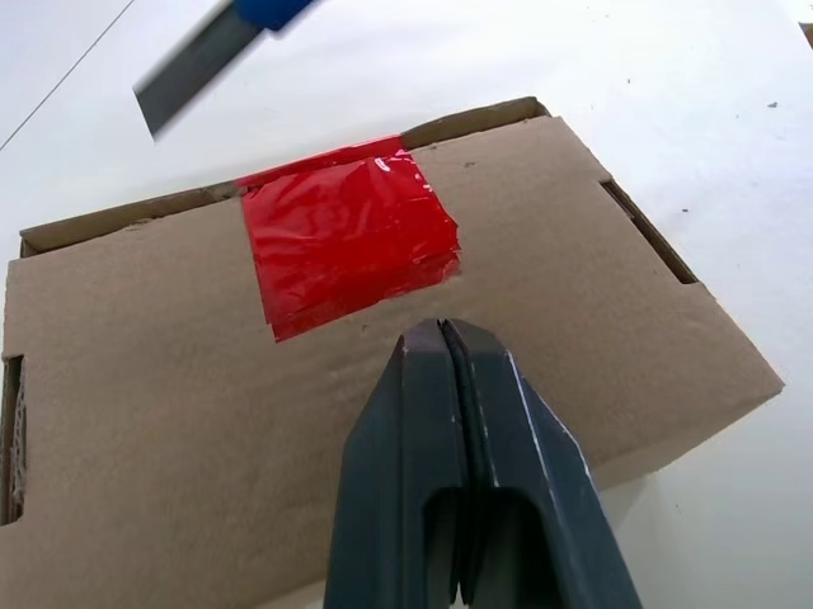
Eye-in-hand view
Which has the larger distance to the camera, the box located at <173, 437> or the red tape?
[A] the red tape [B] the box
A
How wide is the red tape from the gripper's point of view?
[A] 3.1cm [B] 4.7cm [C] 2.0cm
B
